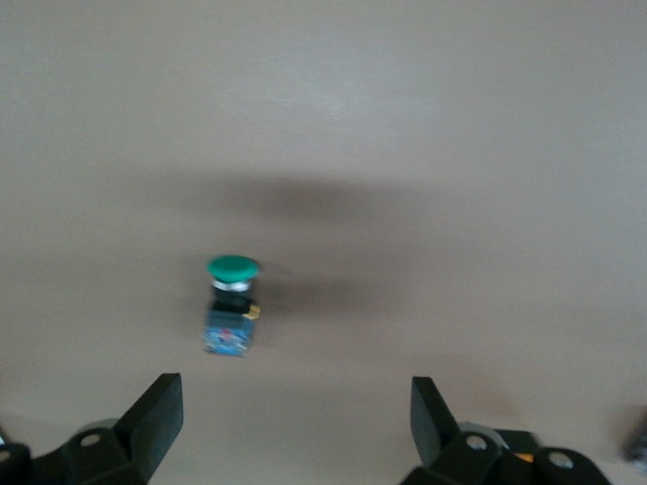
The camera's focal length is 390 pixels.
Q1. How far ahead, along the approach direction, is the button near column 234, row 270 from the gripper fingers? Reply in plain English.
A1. Something like 15.0 cm.

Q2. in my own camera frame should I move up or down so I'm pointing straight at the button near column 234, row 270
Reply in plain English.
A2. Up, in the camera frame.

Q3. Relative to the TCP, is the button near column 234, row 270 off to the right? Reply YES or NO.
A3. NO

